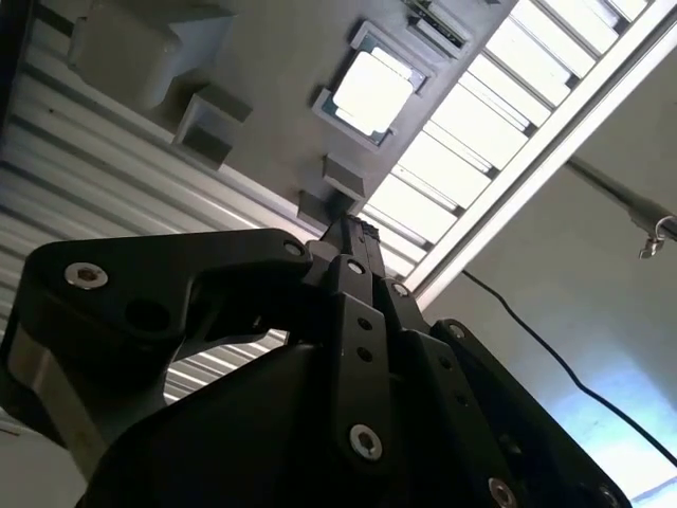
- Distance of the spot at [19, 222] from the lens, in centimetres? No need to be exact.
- roughly 34 cm
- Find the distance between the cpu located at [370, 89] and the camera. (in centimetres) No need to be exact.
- roughly 27 cm
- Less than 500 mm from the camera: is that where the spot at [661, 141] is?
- no
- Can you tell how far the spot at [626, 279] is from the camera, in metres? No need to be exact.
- roughly 1.40 m
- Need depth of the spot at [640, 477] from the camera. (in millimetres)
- roughly 2012 mm
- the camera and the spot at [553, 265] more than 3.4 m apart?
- no
